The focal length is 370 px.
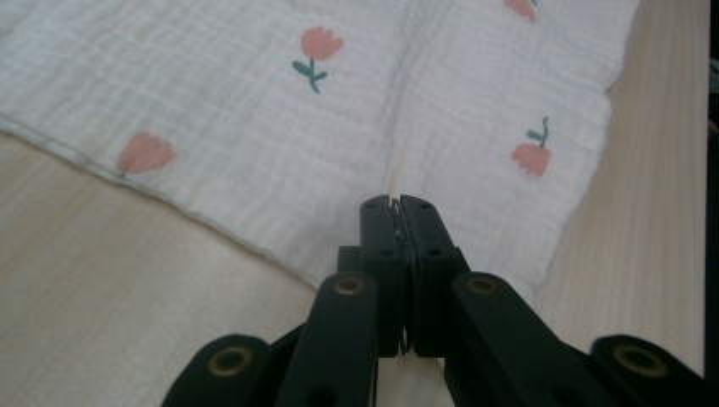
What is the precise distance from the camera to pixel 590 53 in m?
0.176

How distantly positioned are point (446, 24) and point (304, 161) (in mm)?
96

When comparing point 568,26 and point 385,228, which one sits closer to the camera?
point 385,228

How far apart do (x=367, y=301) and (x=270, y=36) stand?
11.6cm

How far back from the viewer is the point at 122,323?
0.308 feet

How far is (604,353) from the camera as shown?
5.4cm

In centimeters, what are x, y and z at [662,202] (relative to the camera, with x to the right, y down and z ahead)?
(12.1, 0.0, 14.6)

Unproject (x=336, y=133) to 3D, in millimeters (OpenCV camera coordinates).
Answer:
(-8, -25, 129)

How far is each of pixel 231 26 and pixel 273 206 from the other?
0.076m

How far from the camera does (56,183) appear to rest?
4.11 inches

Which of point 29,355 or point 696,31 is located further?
point 696,31

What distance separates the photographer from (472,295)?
0.067m

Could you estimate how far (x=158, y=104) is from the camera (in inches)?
4.73

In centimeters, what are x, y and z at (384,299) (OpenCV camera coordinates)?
(0.5, 2.0, 7.7)

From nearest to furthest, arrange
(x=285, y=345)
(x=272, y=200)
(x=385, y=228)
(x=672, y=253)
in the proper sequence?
(x=285, y=345) → (x=385, y=228) → (x=272, y=200) → (x=672, y=253)

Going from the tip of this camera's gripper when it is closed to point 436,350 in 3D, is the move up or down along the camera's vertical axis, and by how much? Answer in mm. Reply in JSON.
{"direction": "down", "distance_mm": 24}

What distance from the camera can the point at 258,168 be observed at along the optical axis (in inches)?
4.65

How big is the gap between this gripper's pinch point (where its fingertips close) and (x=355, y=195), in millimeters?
16

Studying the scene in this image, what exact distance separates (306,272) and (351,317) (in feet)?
0.157

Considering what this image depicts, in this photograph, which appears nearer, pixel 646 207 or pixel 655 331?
pixel 655 331

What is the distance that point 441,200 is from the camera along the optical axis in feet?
0.414

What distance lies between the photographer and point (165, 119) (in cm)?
11.8

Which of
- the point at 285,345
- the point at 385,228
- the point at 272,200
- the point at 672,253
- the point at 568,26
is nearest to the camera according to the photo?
the point at 285,345

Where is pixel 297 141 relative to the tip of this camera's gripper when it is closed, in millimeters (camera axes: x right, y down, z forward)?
(-31, -28, 11)

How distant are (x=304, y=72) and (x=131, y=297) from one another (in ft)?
0.306

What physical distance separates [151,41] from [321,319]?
0.401 ft

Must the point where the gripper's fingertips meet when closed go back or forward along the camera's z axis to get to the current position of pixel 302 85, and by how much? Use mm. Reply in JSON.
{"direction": "forward", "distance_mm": 21}
